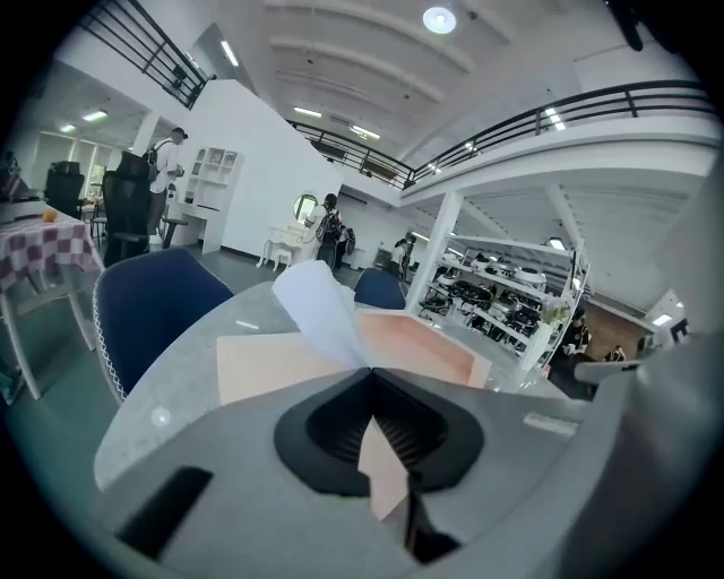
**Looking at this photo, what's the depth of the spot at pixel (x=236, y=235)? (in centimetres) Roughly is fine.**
283cm or so.

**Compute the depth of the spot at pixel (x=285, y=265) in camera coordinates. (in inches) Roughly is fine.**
Maybe 121in.

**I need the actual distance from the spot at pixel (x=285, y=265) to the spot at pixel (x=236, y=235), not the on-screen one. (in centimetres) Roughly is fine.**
Around 119cm, point to point.

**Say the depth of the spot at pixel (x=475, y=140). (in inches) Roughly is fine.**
That's 91in.

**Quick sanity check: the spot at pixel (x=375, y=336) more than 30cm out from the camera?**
Yep

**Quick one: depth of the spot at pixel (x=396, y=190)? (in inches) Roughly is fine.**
Roughly 181in from the viewpoint.

